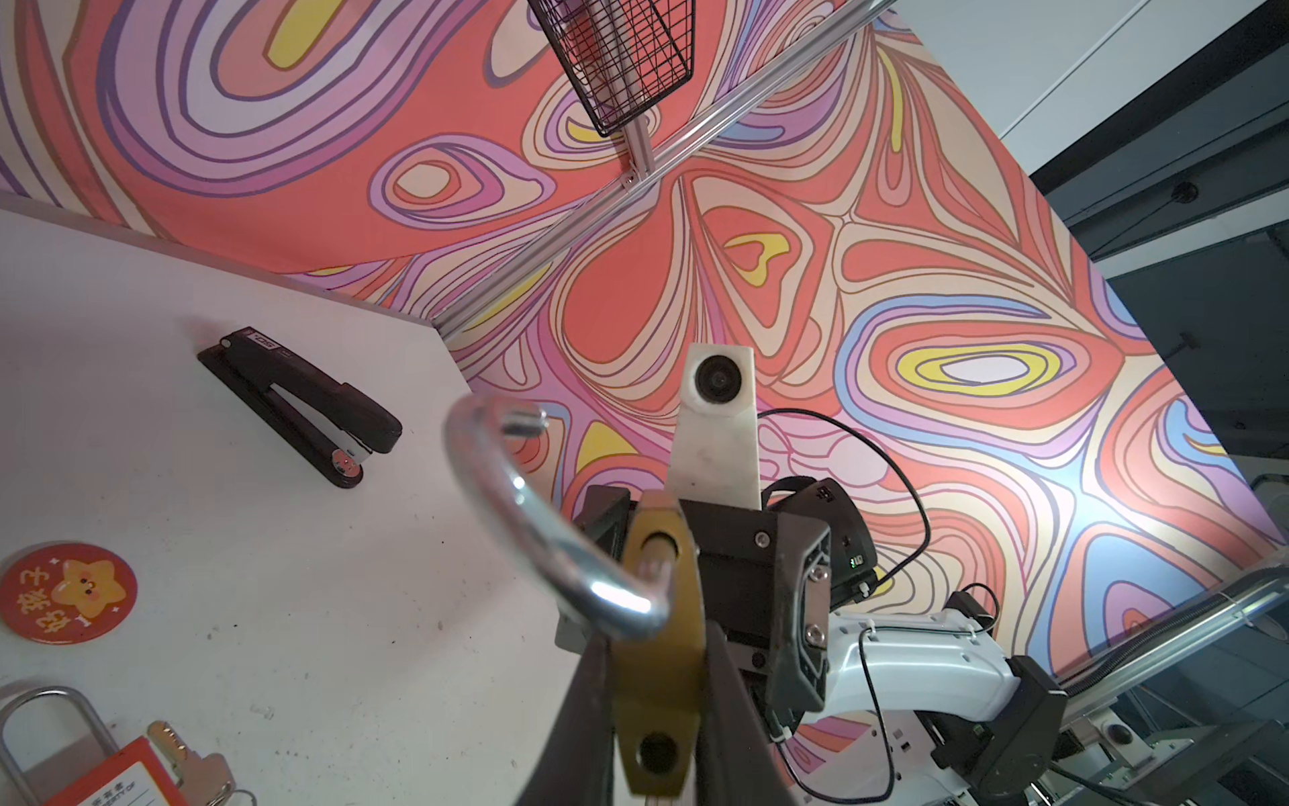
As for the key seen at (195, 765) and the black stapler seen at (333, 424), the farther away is the black stapler.
